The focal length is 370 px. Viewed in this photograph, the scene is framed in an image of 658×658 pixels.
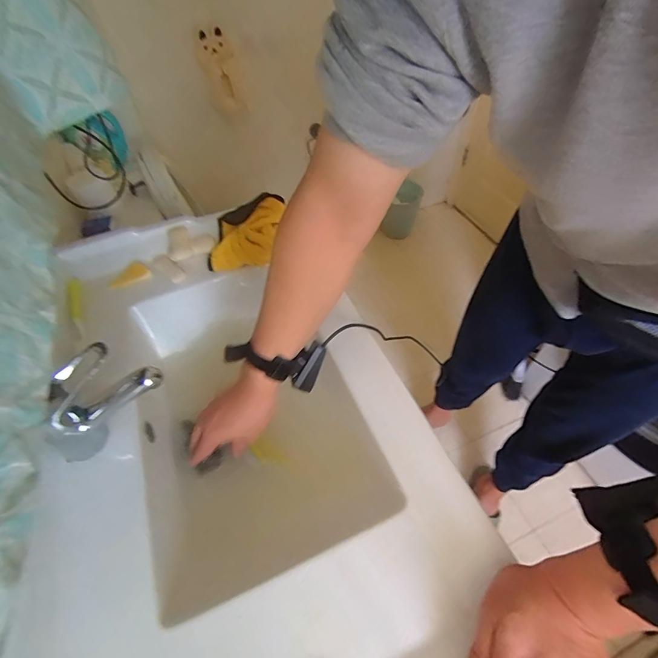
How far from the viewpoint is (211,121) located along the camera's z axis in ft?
4.025

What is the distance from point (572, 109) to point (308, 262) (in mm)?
247

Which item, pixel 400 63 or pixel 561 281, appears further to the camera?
pixel 561 281

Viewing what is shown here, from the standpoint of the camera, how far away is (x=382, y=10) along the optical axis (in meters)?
0.217

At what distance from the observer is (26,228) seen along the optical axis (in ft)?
0.749

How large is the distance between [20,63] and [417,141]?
0.335m

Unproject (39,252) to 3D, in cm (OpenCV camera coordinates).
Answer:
(-18.2, -4.8, 23.1)

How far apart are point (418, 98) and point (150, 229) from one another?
62.3cm

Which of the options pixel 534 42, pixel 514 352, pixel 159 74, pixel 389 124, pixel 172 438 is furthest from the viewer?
pixel 159 74

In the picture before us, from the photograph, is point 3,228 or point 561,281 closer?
point 3,228

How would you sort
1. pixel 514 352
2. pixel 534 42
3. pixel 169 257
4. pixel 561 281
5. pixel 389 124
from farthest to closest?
pixel 514 352 → pixel 169 257 → pixel 561 281 → pixel 389 124 → pixel 534 42

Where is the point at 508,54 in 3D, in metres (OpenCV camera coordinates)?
(0.101, -0.155, 0.207)

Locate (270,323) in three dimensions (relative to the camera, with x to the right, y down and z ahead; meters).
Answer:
(-0.067, -0.007, 0.423)

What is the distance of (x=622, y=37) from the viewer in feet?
0.552

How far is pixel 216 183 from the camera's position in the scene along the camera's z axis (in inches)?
53.75

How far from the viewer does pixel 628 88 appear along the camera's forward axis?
17.8cm

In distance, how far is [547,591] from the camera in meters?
0.301

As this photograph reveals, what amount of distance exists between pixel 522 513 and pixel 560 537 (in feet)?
0.371

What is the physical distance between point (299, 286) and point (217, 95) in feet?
3.723

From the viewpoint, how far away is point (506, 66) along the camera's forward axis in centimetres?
21.3

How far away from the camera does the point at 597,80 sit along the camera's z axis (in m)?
0.186

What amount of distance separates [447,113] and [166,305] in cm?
56.4

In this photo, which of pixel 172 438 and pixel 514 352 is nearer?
pixel 172 438
